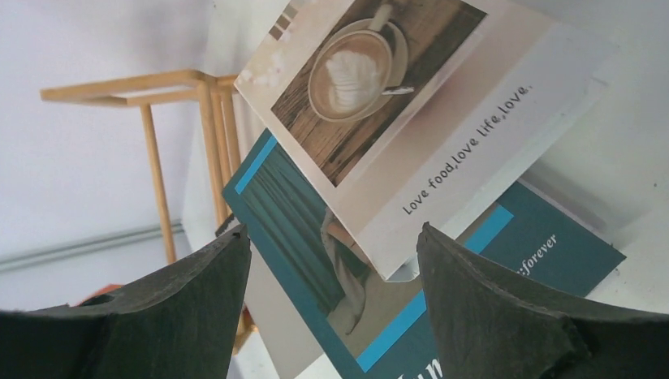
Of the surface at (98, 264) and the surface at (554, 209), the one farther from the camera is the surface at (98, 264).
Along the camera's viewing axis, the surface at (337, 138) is 9.1 inches out.
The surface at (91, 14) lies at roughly 21.1 inches from the camera.
